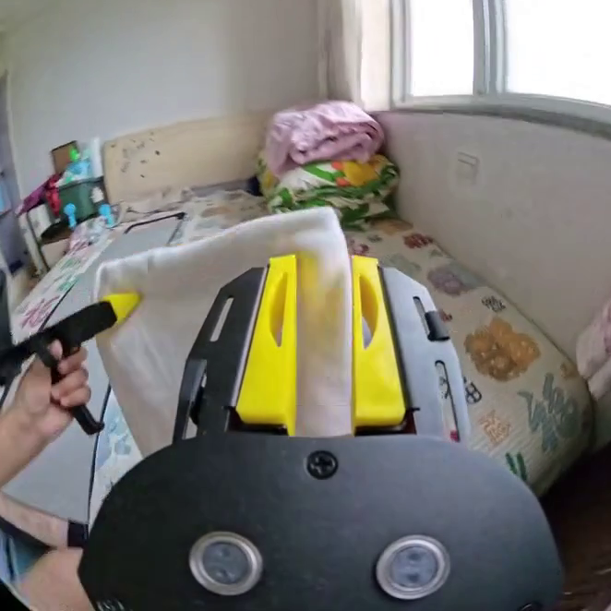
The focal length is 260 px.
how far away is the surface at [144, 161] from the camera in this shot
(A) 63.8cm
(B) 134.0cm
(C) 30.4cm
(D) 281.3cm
(D)
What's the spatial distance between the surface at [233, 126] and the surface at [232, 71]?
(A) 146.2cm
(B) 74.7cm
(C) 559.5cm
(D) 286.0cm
(B)
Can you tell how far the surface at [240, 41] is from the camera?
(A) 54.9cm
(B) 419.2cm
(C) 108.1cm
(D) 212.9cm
(D)
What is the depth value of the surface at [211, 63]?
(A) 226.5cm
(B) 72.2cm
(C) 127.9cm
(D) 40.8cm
(A)
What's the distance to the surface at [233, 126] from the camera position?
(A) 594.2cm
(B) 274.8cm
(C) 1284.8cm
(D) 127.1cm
(B)
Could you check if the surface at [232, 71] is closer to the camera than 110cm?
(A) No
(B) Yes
(A)
